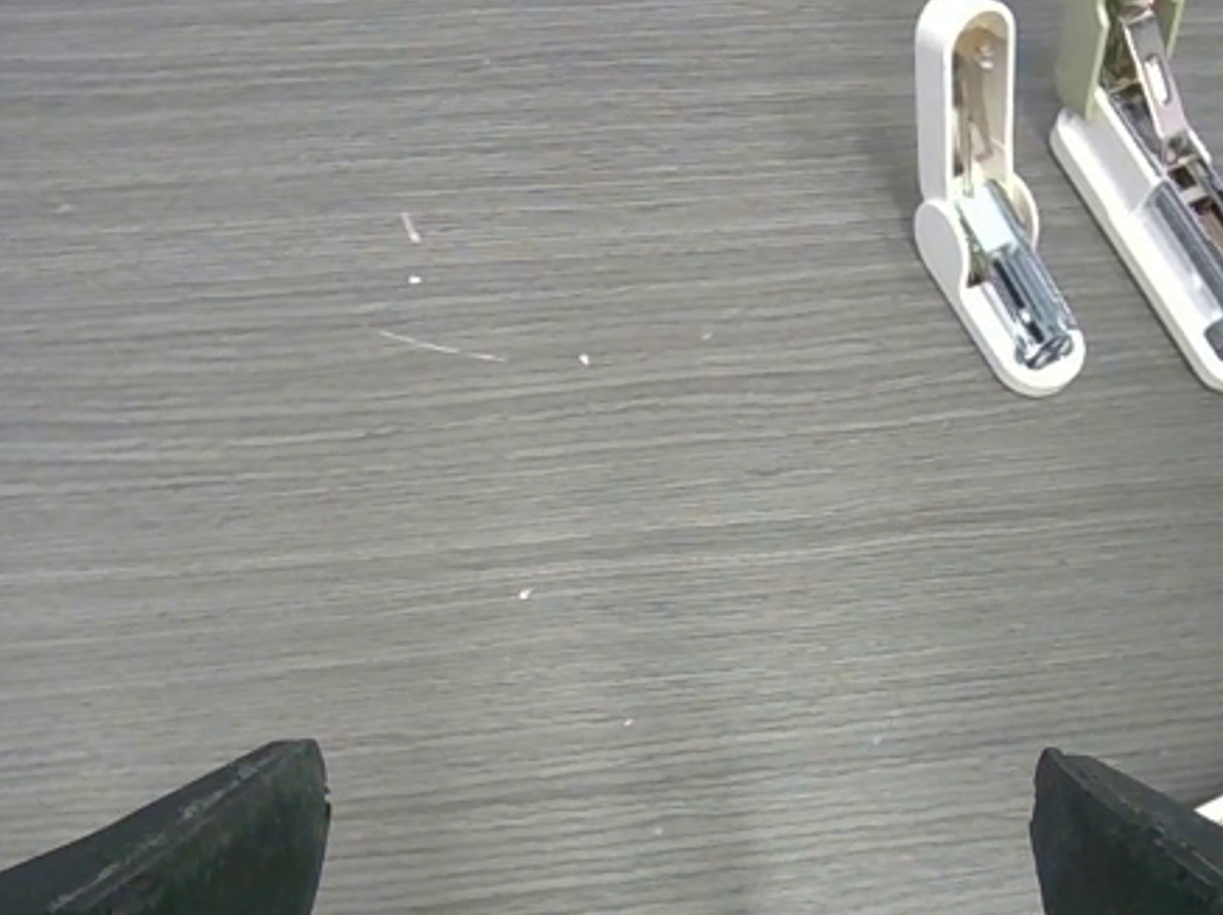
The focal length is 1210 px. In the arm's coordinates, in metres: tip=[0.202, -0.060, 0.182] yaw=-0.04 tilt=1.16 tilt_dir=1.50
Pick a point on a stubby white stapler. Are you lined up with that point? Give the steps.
Stubby white stapler: pixel (1213, 275)
Spot straight below the gripper: (632, 879)
Offset right in the image ≈ 0.169 m
Offset up in the image ≈ 0.175 m
Image right, in the arm's axes = (cos(yaw), sin(yaw)) = (cos(-0.04), sin(-0.04)) = (0.999, -0.040)
Image up, in the arm's axes = (-sin(yaw), cos(yaw)) = (0.040, 0.999)
Move = offset right × image right + offset up × image up = 0.169 × (0.999, -0.040) + 0.175 × (0.040, 0.999) = (0.176, 0.168) m
Goal = tip + move = (0.202, -0.060) + (0.176, 0.168) = (0.378, 0.108) m
Length of the move = √(0.176² + 0.168²) = 0.243 m
Lined up (within 0.02 m)? 0.243 ≥ 0.02, so no
